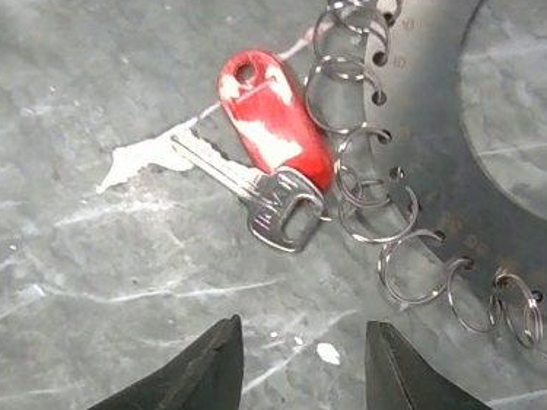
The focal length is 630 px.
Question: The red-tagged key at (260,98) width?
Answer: 2 cm

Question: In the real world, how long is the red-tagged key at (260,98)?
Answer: 4 cm

